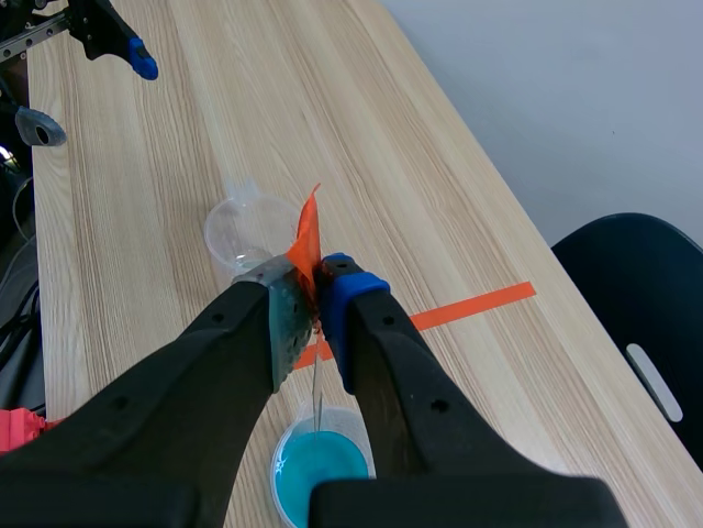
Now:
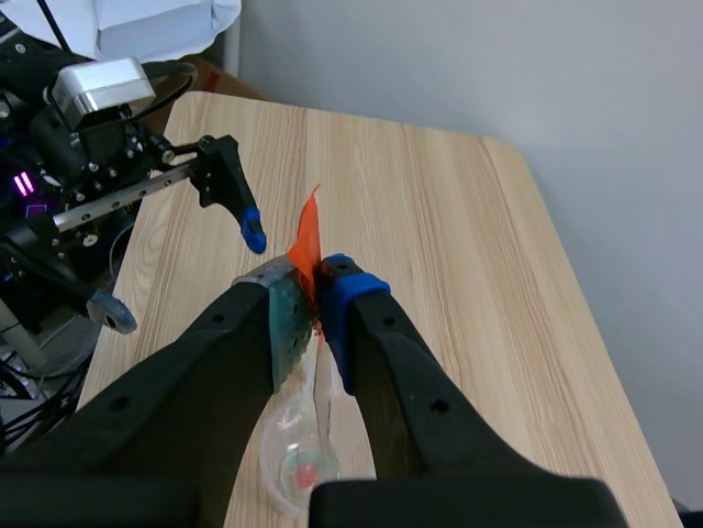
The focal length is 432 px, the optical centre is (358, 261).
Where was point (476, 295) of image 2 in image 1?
[364, 125]
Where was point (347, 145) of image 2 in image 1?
[217, 23]
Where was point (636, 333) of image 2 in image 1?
[517, 152]
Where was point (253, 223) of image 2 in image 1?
[140, 51]
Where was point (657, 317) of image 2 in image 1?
[529, 131]
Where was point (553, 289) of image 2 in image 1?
[429, 109]
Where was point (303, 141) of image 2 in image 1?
[173, 26]
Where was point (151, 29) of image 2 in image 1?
out of view
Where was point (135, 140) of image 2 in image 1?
out of view
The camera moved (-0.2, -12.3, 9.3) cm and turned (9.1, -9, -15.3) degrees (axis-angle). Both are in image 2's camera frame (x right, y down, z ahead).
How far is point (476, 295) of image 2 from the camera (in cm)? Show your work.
In image 1: (364, 125)
Lens distortion: small
Corrected for the turn = (364, 125) rotated by (-9.1, 9, 15.3) degrees = (457, 210)
Shift in y = 210 - 295 = -85 px
Pixels from centre = 210 - 261 = -51 px
Depth = (focal length * move down - pixels from centre * move ahead) / shift = (432 * (-12.3) - (-51) * 9.3) / (-85) = (-5313.6 - (-474.3)) / (-85) = -4839.3 / (-85) = 56.9 cm
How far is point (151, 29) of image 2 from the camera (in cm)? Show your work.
In image 1: out of view, so can't triangulate
Depth by eye ~ 65.1 cm
